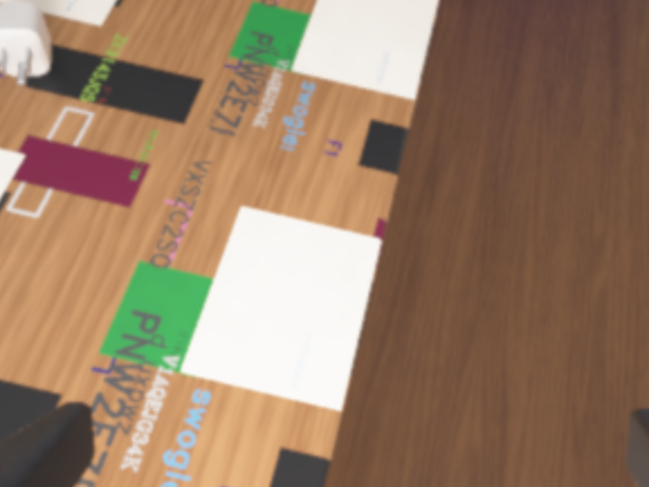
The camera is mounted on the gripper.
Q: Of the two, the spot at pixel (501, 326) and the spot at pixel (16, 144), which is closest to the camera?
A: That would be the spot at pixel (16, 144).
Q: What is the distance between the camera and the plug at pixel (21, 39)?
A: It's 42.5 centimetres away.
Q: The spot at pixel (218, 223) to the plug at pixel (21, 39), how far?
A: About 15.0 centimetres.
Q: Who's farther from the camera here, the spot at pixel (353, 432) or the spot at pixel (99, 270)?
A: The spot at pixel (353, 432) lies farther out.
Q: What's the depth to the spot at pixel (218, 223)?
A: About 41.0 centimetres.
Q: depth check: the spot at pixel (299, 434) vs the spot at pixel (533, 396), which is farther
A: The spot at pixel (533, 396) is the farther one.
